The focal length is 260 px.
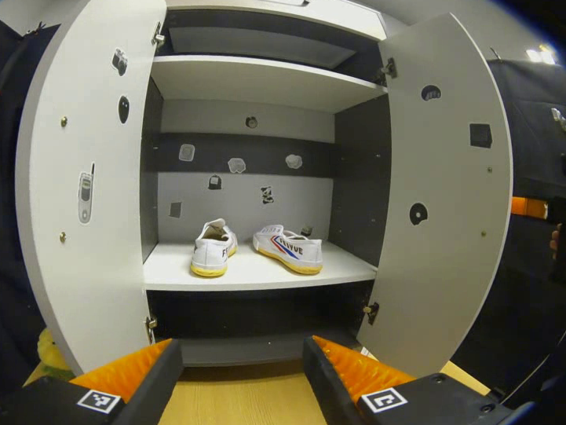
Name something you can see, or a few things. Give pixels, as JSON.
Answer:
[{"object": "shoe cabinet", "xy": [257, 25]}]

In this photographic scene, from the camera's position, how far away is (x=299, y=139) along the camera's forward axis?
68.7cm

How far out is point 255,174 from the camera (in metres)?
0.667

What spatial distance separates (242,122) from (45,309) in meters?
0.644

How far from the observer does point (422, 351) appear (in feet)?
1.038

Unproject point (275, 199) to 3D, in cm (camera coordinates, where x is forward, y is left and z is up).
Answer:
(69.4, 1.9, 3.9)

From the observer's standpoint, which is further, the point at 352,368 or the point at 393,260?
the point at 393,260

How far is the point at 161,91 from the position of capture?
49.5cm

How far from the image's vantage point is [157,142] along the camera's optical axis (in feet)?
1.777

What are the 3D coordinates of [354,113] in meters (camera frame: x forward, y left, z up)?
(0.596, -0.196, 0.292)

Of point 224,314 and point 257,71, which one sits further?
point 224,314

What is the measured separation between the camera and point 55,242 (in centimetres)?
12.1

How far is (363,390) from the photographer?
0.079 metres

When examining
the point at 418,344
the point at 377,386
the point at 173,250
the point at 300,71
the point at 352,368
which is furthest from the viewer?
the point at 173,250

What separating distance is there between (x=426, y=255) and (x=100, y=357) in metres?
0.474

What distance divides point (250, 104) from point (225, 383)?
0.805 m

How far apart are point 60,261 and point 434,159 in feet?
1.622

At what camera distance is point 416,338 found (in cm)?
34.0
